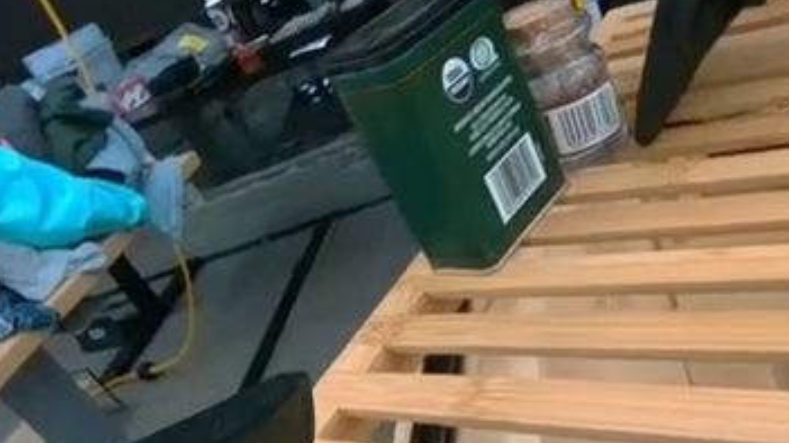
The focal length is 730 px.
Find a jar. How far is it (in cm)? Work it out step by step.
Location: (560, 57)
Opposite edges: (538, 0), (603, 161)
Apparent size = sqrt((603 - 538)**2 + (161 - 0)**2) = 174 px
Real size ~ 6.3 cm
Distance = focal length * real size / apparent size = 730 * 6.3 / 174 = 26.4 cm
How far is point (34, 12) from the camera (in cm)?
282.0
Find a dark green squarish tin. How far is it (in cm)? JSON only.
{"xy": [425, 77], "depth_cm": 22.0}
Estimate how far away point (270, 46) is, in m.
1.87
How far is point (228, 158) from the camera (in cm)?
361.2
